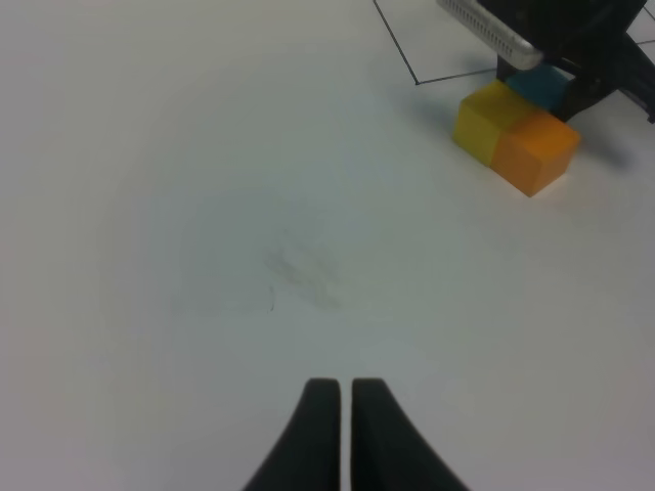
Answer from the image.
The spot at pixel 639,153 sits 438 mm from the camera.
The picture puts the blue cube located at 541,86 at a depth of 412 mm.
From where the picture was taken, the spot at pixel 100,51 is about 513 mm away.
distance from the blue cube located at 541,86 to the spot at pixel 639,153 is roughly 90 mm
The distance between the lens and the spot at pixel 305,318 is 365 mm.
The camera depth at the spot at pixel 202,159 is 442 mm.
From the camera's viewpoint, the closer of the spot at pixel 139,457 and the spot at pixel 89,168 is the spot at pixel 139,457.
